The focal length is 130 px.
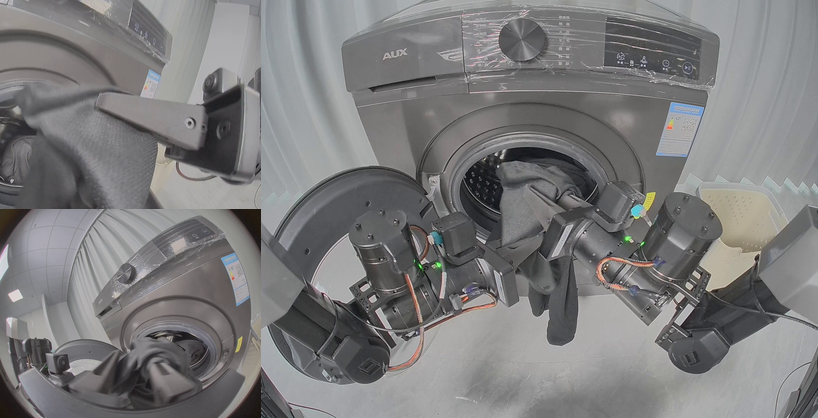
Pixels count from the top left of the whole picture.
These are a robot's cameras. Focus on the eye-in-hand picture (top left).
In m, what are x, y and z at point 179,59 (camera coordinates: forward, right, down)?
(1.582, 0.639, -0.579)

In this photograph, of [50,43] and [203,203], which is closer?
[50,43]

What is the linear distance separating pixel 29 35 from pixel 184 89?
2.160 m

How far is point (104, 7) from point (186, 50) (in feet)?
5.823

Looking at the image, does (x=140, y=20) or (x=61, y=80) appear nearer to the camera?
(x=61, y=80)

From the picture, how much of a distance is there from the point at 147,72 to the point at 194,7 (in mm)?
1867

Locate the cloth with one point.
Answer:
(87, 156)

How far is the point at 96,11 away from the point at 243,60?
2704 mm

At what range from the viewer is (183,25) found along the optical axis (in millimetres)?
1370

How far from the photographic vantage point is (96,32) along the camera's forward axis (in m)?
0.194

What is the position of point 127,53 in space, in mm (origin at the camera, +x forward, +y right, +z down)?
(257, -7, -104)

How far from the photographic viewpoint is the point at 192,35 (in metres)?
1.626

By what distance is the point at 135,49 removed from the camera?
26.7 centimetres

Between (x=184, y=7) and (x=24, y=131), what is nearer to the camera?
(x=24, y=131)

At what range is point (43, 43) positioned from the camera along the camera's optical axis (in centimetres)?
15.3

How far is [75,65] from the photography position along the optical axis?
0.665 feet

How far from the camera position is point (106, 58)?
0.756 feet

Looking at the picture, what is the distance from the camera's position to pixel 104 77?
0.247 m
